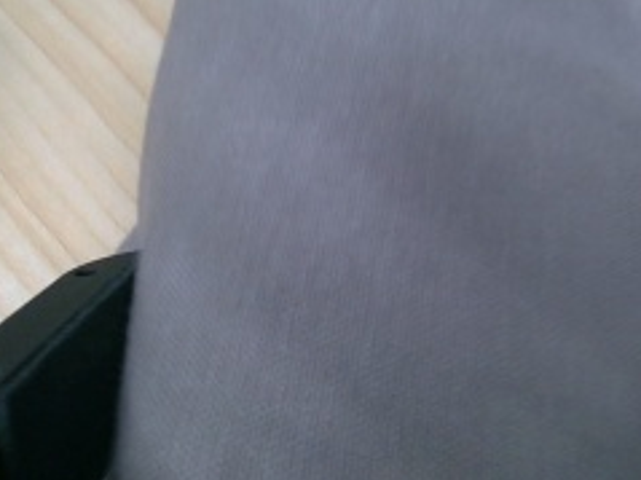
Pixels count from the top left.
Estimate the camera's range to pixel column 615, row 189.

The depth is 7.6 centimeters.

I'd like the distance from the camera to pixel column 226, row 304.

That's 6.2 centimeters.

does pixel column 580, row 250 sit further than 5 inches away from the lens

No

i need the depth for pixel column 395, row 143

Depth: 7.5 centimeters.

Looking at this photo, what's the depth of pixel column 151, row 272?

That's 6.9 centimeters.

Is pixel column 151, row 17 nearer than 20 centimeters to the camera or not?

Yes

